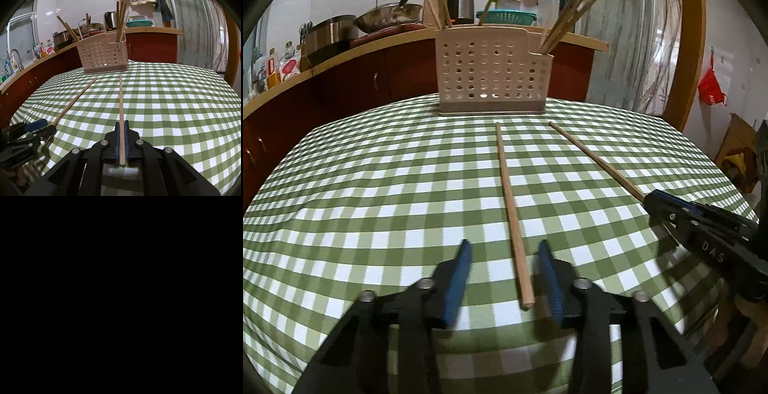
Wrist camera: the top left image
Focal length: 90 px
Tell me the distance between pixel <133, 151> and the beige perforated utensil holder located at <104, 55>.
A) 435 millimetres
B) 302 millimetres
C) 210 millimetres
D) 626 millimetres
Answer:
B
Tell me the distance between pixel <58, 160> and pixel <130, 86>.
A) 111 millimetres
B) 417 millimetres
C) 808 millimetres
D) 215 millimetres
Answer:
D
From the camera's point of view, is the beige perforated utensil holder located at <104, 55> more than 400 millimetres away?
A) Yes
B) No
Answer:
B
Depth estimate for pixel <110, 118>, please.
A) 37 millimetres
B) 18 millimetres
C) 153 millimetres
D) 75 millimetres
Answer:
C
